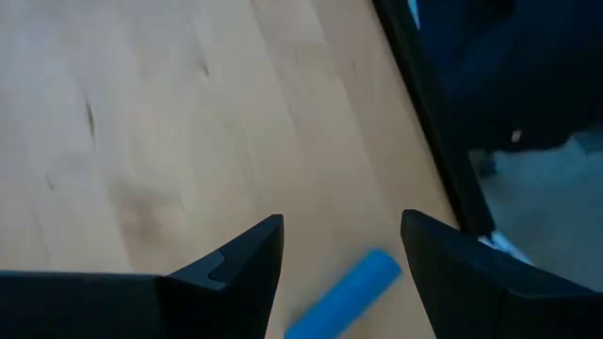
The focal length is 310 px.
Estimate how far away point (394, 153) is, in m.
0.24
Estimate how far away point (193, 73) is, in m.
0.23
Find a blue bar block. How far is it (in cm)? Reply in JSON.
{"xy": [367, 281], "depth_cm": 21.3}
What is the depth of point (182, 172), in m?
0.22
